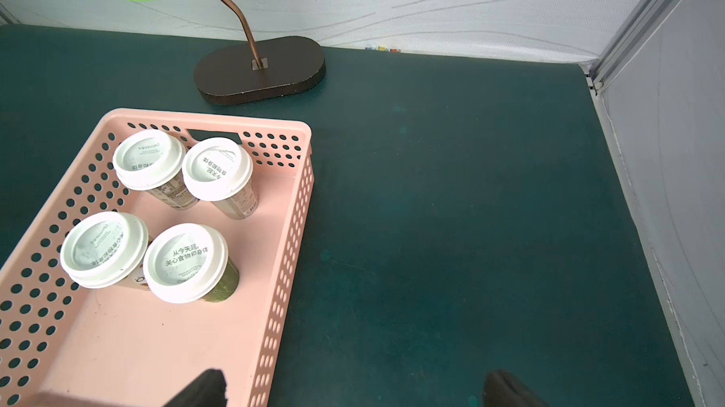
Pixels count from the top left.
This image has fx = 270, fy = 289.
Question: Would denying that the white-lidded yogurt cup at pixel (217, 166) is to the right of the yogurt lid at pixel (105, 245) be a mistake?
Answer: Yes.

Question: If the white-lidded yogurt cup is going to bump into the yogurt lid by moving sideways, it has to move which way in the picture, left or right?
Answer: Left.

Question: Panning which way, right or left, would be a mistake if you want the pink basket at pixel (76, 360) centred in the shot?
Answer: Right.

